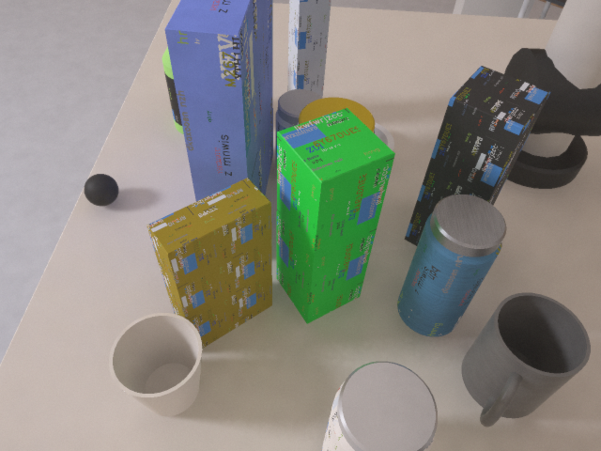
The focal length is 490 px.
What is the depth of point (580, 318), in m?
0.53
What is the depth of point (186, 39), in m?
0.36
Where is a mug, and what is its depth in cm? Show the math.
Position in the image: (534, 344)
Edge pixels: (472, 396), (570, 310)
Apparent span = √((570 − 472)² + (396 − 310)²) = 130 px
Real span ≈ 12.0 cm
Distance from the camera = focal length × real span ÷ apparent span = 490 × 12.0 ÷ 130 = 45.2 cm
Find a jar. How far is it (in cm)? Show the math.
Position in the image: (450, 263)
Edge pixels: (417, 246), (480, 283)
Apparent span = √((480 − 417)² + (283 − 246)²) = 73 px
Real span ≈ 6.2 cm
Distance from the camera = focal length × real span ÷ apparent span = 490 × 6.2 ÷ 73 = 41.6 cm
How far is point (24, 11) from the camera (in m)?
2.46
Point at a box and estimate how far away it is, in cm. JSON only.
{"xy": [328, 209], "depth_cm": 37.9}
